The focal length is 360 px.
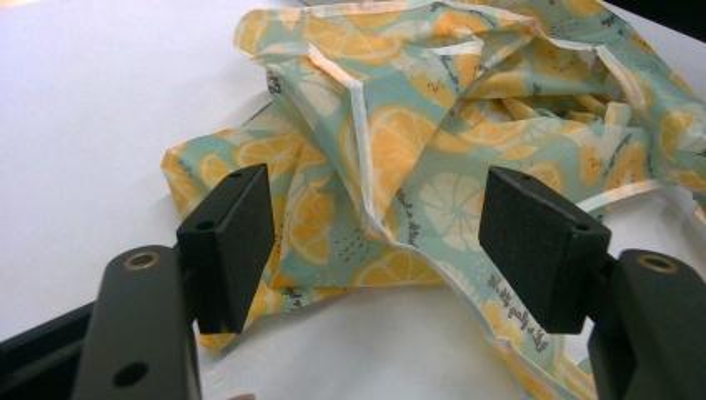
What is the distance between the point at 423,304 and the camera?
0.610 ft

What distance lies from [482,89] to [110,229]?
0.252 metres

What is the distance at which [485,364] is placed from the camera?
0.562ft

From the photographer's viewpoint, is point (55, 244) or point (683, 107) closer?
point (55, 244)

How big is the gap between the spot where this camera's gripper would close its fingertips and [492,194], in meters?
0.037

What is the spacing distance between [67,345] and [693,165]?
29.4 cm

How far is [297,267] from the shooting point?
16.0 centimetres

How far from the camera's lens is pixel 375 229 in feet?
0.406

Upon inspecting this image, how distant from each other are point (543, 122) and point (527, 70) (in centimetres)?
8.1

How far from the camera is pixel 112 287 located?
0.065 metres

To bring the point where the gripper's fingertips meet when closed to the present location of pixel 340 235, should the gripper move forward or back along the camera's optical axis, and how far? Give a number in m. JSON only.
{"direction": "forward", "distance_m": 0.046}

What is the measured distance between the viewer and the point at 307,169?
0.155 metres

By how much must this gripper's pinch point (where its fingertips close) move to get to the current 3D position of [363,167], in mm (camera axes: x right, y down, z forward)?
(-1, -7, 18)

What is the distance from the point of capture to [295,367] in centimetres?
16.0

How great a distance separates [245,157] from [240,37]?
0.078 m

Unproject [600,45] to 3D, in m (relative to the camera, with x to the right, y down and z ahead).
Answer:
(0.172, -0.107, 0.249)

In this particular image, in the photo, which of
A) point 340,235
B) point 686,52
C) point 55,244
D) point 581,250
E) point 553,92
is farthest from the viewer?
point 686,52

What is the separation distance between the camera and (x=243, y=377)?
0.510 ft

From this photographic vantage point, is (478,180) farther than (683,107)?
No

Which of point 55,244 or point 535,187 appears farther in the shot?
point 55,244

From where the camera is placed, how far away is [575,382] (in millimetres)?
153

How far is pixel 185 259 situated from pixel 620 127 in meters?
0.242

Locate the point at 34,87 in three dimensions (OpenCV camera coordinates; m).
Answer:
(-0.215, -0.076, 0.242)

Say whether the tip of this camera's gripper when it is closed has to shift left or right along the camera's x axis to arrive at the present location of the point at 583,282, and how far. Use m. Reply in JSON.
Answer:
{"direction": "right", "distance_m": 0.046}

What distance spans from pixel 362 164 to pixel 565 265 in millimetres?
70

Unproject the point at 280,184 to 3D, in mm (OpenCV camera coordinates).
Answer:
(-36, -8, 179)

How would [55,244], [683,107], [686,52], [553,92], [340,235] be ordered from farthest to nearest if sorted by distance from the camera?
[686,52] → [553,92] → [683,107] → [55,244] → [340,235]
